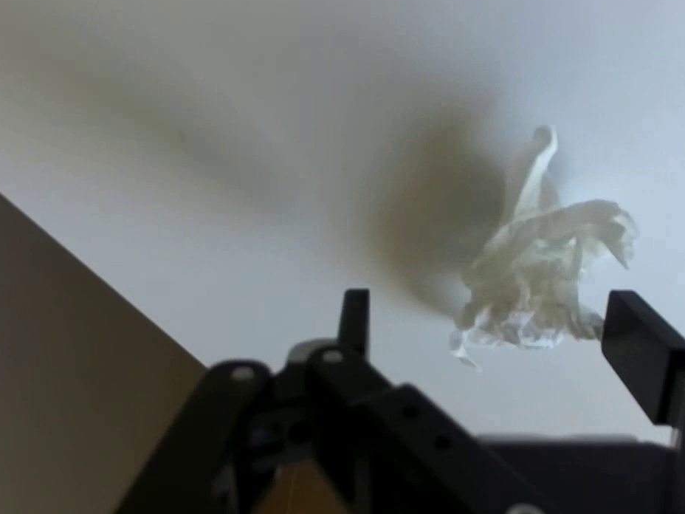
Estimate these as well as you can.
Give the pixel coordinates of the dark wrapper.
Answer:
No dark wrapper visible
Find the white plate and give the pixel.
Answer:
Not in view
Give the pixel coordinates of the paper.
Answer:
(537, 277)
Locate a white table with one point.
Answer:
(242, 151)
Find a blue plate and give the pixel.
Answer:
No blue plate in this image
